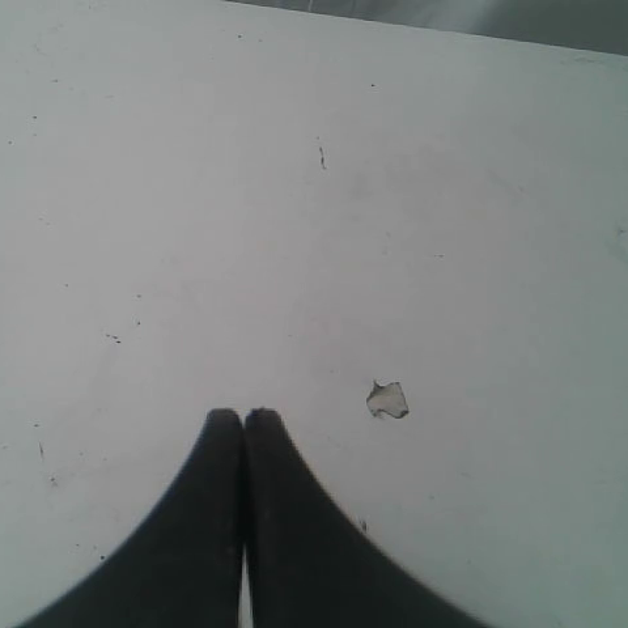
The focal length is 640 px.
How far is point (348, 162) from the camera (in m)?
0.44
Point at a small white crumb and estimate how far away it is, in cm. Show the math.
Location: (387, 401)
Endpoints: (366, 399), (406, 399)
Size in the image = 406 - 366 = 40 px
Real size ≈ 1.9 cm
Depth = focal length · real size / size in the image = 640 · 1.9 / 40 = 30.4 cm
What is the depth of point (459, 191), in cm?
43.2
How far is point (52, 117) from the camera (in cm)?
43.3
